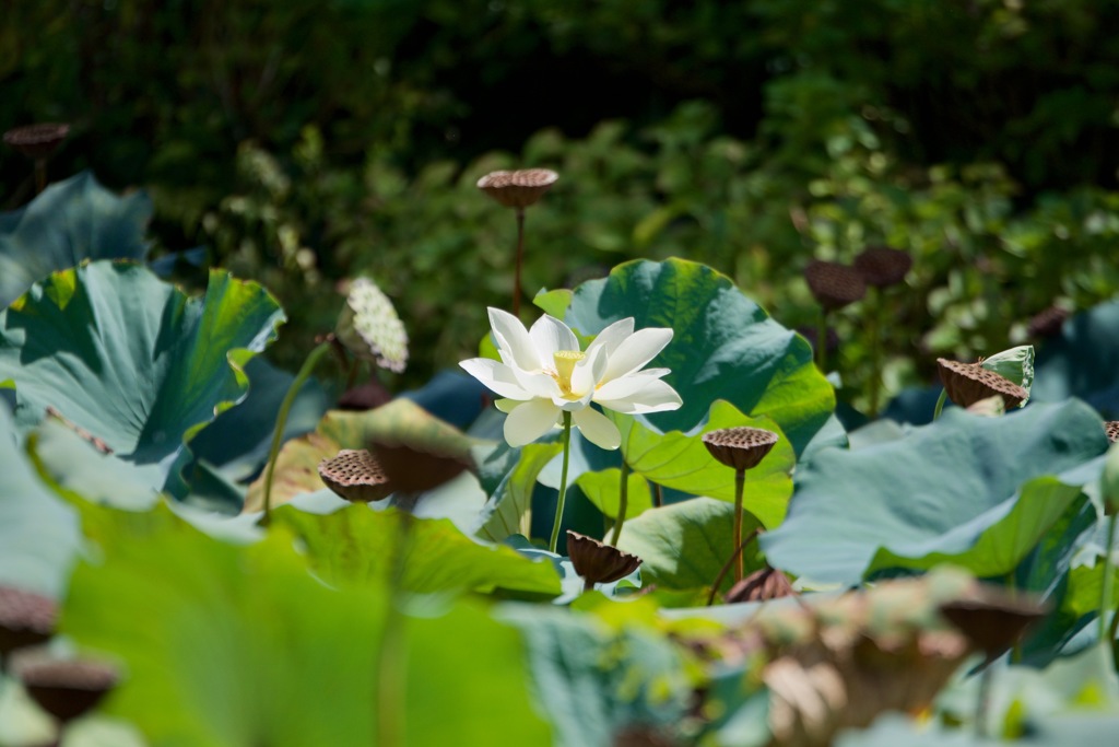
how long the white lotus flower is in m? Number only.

0.26

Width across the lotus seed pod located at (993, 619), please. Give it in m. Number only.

0.07

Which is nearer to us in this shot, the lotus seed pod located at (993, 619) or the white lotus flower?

lotus seed pod

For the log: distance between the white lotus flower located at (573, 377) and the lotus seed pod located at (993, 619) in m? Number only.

0.88

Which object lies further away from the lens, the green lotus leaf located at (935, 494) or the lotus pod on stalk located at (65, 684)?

green lotus leaf

